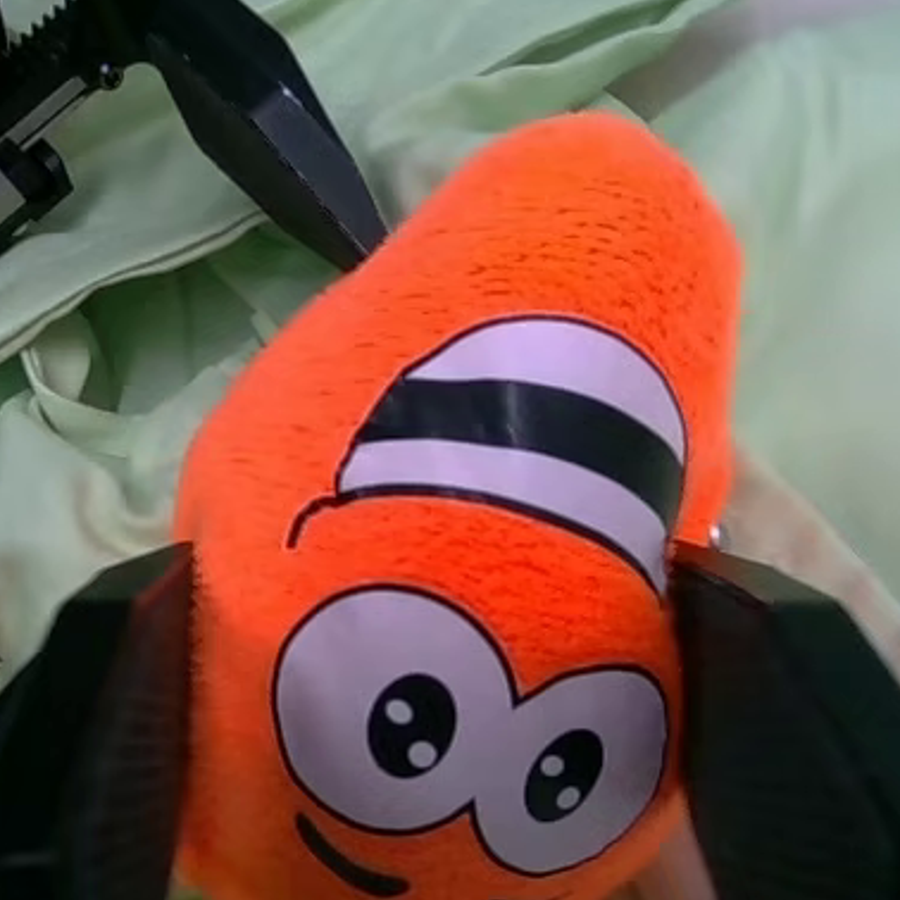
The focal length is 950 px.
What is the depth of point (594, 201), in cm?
9.1
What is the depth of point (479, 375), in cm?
8.7
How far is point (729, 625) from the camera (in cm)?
7.9
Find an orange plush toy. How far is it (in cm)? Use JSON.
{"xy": [436, 498], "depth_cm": 8.4}
